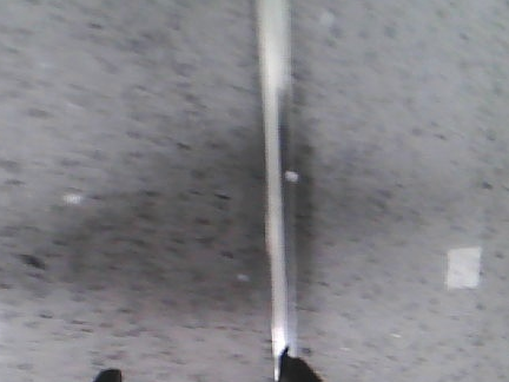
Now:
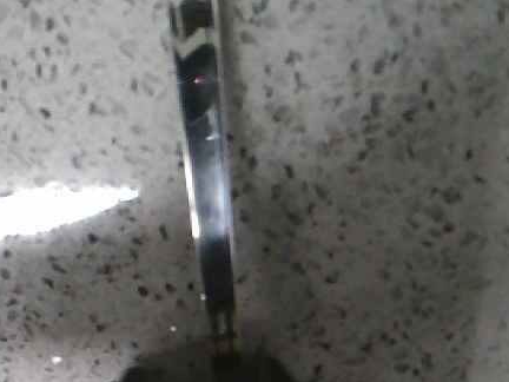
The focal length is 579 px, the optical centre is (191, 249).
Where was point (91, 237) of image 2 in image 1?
[200, 219]
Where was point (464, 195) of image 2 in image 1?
[393, 193]
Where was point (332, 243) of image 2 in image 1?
[331, 221]
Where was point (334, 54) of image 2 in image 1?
[331, 119]
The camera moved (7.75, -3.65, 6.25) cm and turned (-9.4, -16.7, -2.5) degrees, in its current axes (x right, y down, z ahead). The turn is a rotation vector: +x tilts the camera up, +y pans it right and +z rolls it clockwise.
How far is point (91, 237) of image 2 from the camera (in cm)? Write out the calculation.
Same point in image 1: (200, 219)
Lens distortion: small
Corrected for the turn = (200, 219) rotated by (9.4, 16.7, 2.5) degrees = (381, 122)
Shift in x = 381 - 91 = 290 px
Pixels from centre = 381 - 191 = 190 px
Depth = (focal length * move right - pixels from centre * move ahead) / shift = (579 * 7.75 - 190 * 6.25) / 290 = (4487.25 - 1187.5) / 290 = 3299.75 / 290 = 11.4 cm
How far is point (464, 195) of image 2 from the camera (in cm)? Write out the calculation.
Same point in image 1: (393, 193)
Lens distortion: small
Corrected for the turn = (393, 193) rotated by (9.4, 16.7, 2.5) degrees = (627, 91)
Shift in x = 627 - 464 = 163 px
Pixels from centre = 627 - 191 = 436 px
Depth = (focal length * move right - pixels from centre * move ahead) / shift = (579 * 7.75 - 436 * 6.25) / 163 = (4487.25 - 2725) / 163 = 1762.25 / 163 = 10.8 cm
